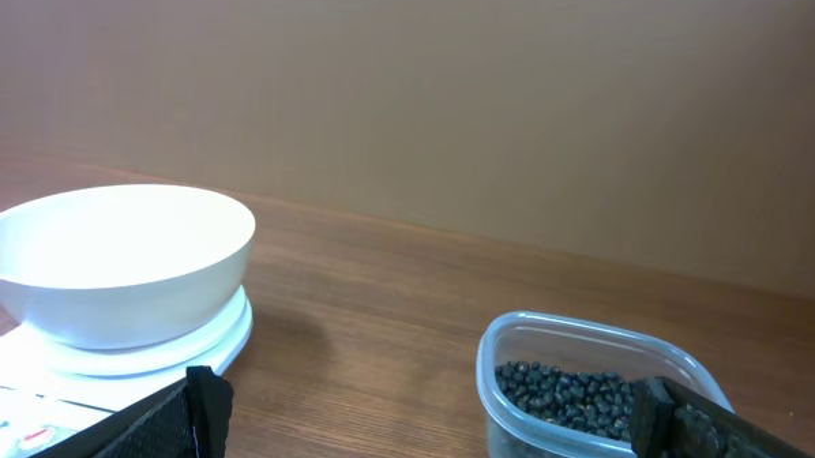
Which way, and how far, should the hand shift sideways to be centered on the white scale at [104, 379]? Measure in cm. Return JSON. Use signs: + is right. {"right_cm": -21.6}
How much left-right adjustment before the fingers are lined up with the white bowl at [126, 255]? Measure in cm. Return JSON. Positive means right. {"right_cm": -26.6}
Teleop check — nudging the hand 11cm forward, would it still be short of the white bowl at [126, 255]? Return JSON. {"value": true}
